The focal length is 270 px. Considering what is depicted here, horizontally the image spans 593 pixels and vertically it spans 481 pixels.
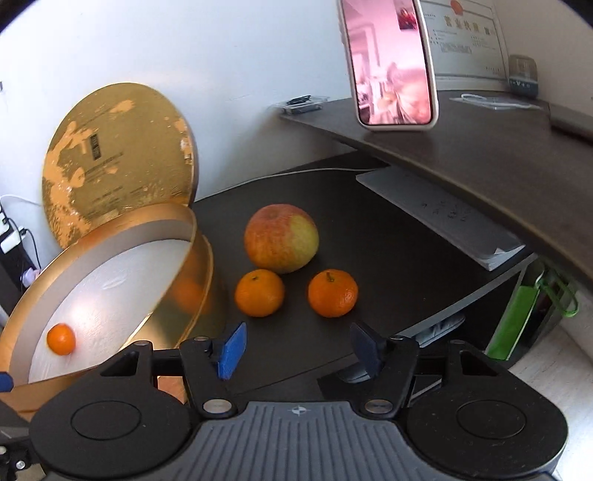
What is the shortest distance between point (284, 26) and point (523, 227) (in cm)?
57.8

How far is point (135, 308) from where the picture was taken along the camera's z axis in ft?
0.98

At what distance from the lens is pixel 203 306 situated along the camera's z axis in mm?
235

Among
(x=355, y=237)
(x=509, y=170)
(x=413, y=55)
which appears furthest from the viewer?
(x=355, y=237)

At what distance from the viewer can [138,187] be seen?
0.41 metres

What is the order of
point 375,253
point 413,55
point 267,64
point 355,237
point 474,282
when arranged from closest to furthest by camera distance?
point 413,55 < point 474,282 < point 375,253 < point 355,237 < point 267,64

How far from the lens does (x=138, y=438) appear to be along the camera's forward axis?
38 mm

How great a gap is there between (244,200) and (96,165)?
29.9 centimetres

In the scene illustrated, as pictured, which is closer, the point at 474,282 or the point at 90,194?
the point at 474,282

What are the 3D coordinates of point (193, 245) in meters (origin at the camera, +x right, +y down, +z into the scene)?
(-0.100, -0.012, 0.244)

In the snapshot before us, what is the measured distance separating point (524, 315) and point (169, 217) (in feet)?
2.67

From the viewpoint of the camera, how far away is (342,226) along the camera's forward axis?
14.53 inches

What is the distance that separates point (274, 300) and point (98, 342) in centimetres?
23.2

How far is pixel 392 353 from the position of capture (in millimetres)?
88

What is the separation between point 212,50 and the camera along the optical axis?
0.41 metres

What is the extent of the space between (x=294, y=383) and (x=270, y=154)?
1.603ft

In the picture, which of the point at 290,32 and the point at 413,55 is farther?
the point at 290,32

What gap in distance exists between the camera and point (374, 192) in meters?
0.42

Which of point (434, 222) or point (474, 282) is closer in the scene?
point (474, 282)

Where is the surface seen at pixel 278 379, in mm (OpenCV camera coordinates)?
(-18, 100, 213)

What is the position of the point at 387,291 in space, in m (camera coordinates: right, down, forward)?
(0.086, 0.033, 0.263)

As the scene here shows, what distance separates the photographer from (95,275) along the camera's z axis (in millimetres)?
389
